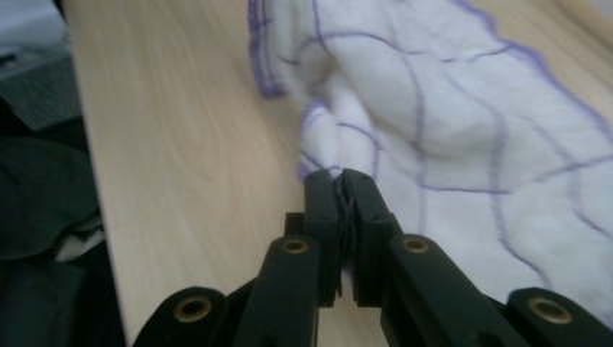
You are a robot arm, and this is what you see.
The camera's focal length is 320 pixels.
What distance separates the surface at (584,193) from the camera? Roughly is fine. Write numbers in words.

Sixteen centimetres

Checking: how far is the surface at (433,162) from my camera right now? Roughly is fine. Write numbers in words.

Sixteen centimetres

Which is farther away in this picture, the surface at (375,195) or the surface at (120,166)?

The surface at (120,166)

